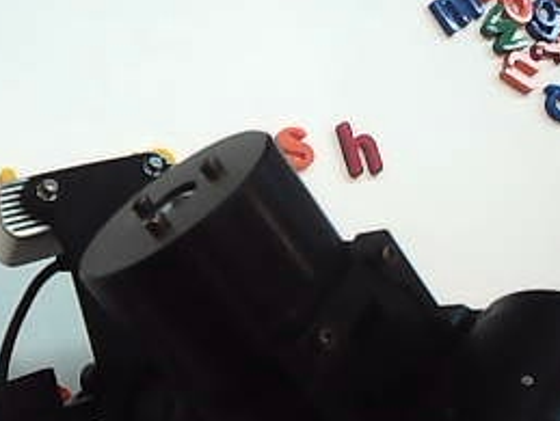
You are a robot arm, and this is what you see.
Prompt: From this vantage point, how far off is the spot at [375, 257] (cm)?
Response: 24.5 cm

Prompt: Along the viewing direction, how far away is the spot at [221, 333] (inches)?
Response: 9.2 in

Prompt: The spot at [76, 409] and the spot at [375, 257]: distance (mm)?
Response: 147 mm

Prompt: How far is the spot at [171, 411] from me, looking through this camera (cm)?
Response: 30.6 cm

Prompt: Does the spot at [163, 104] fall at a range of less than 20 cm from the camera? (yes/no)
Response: no

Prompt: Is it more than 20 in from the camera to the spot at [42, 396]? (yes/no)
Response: no

